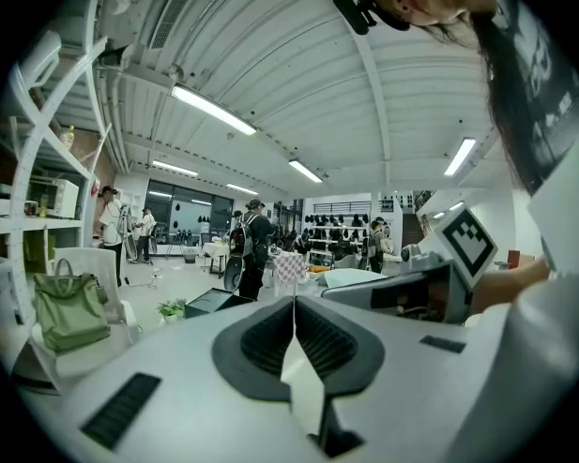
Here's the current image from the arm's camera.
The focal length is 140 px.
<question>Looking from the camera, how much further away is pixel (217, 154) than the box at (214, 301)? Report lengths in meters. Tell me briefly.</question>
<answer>Just about 2.30 meters.</answer>
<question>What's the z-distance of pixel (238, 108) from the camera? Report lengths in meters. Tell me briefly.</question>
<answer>I'd say 1.63 meters.</answer>
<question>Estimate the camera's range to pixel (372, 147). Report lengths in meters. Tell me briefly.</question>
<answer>2.25 meters.</answer>
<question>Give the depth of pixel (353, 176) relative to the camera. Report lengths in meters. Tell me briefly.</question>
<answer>Approximately 3.59 meters.</answer>
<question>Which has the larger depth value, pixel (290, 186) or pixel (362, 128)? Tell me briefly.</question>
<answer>It's pixel (290, 186).</answer>
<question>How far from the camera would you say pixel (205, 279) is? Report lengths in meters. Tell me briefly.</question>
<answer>2.65 meters or so.</answer>
